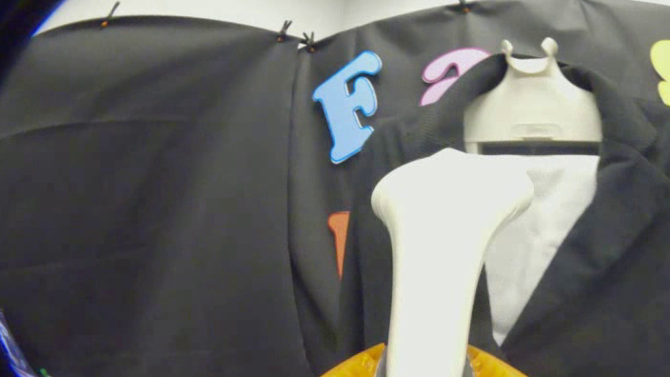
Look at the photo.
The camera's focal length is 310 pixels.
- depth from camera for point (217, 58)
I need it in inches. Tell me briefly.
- I'd estimate 33.7 inches.
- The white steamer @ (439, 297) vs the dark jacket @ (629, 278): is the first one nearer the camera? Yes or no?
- Yes.
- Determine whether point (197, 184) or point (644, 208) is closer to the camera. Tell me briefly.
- Point (644, 208) is the nearer one.
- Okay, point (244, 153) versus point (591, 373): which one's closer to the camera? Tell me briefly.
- Should be point (591, 373).
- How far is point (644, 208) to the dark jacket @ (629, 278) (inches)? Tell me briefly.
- 2.6 inches
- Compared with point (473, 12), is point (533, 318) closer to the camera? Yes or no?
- Yes.
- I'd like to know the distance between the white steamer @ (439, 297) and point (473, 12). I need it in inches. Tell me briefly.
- It comes to 35.9 inches.
